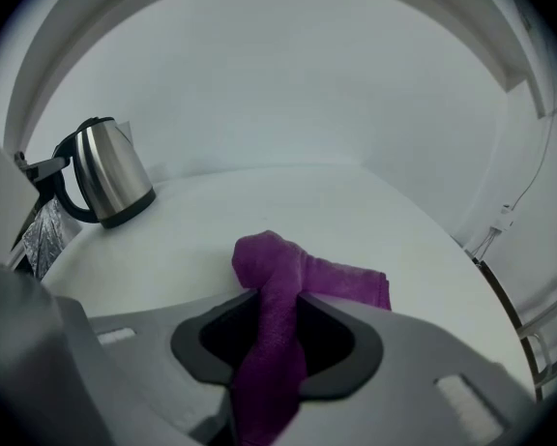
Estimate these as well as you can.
Distance from camera: which is greater, the spot at (376,102) or the spot at (366,156)? -> spot at (366,156)
the depth at the spot at (160,190) in centimeters? Leave out the unit. -> 33.1
I'm checking: the spot at (323,98) further than 50 centimetres from the camera? Yes or no? -> No.
Estimate how far from the lens the spot at (284,312) is. (in centimeters) Leave out the unit. -> 9.2
Going by depth from the camera, is the spot at (187,177) the nearer one relative to the spot at (306,121)? Yes or no? -> No.
